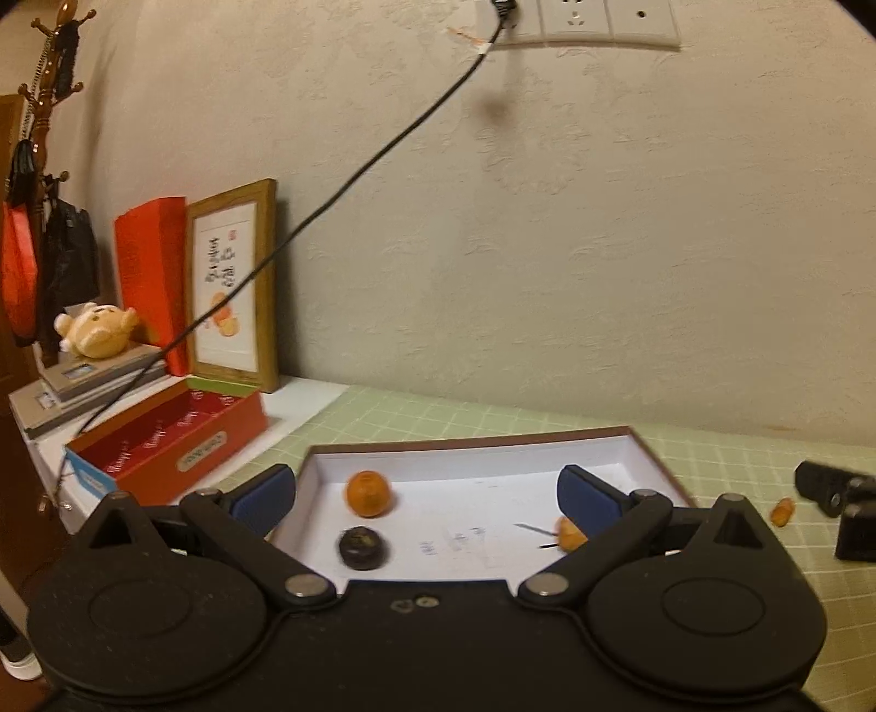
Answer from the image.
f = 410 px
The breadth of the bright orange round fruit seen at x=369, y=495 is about 4.0cm.
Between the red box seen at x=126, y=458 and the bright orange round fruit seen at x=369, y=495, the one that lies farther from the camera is the red box.
